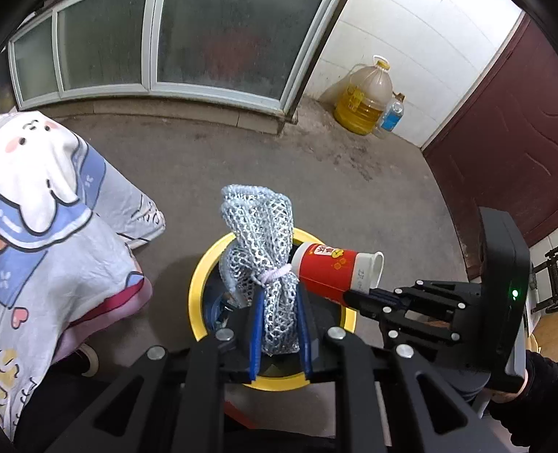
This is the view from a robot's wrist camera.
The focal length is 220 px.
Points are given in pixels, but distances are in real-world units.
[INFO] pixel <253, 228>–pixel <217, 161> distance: 29.6 inches
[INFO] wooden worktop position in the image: wooden worktop not visible
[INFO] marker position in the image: no marker in this image
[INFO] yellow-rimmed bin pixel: <196, 284>
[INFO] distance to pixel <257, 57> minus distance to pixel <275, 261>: 21.5 inches
